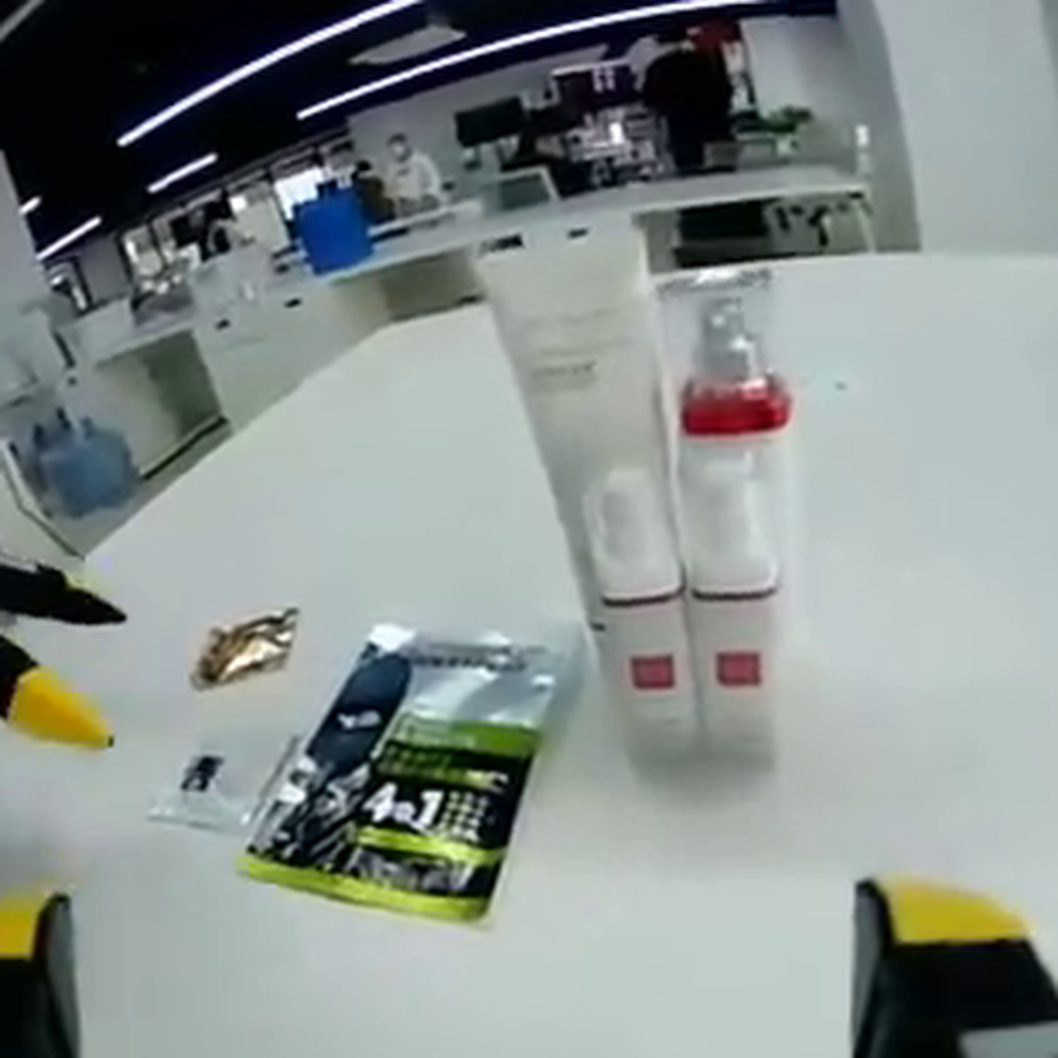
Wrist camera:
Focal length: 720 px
the bottle located at 629,534 how wide ~2.6 cm
How far from the camera would you say the bottle located at 629,534 is? ~21.2 cm
